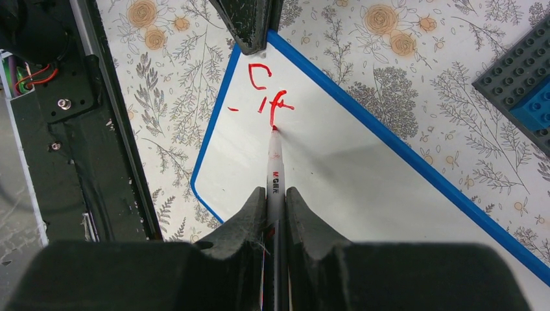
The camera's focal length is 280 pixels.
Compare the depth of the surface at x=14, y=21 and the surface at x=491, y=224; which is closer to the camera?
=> the surface at x=491, y=224
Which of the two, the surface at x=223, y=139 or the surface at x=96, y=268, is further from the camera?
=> the surface at x=223, y=139
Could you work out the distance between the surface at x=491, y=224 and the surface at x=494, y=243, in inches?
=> 0.5 inches
